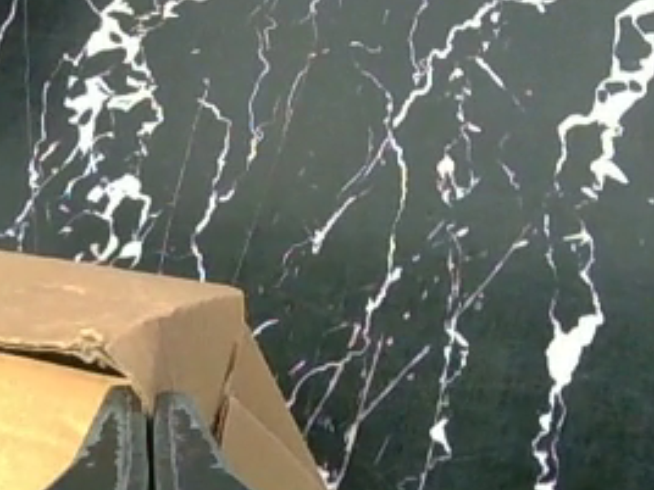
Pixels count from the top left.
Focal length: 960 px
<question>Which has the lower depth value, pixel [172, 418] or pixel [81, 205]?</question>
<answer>pixel [172, 418]</answer>
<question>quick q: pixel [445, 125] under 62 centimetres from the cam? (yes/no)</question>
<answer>Yes</answer>
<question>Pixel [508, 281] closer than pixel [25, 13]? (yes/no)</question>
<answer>Yes</answer>
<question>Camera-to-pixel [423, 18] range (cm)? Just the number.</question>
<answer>41.3</answer>
